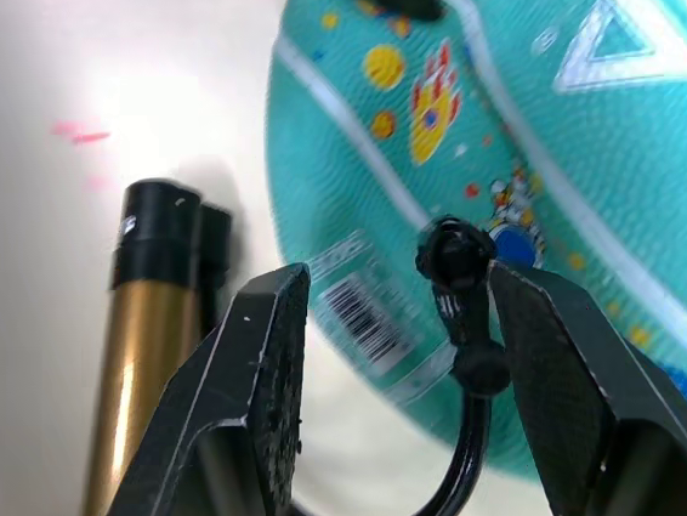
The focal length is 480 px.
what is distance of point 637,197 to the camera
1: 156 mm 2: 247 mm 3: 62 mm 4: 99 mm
4
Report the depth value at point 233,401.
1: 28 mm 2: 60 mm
2
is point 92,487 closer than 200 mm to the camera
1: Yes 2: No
1
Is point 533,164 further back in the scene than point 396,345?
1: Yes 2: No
2
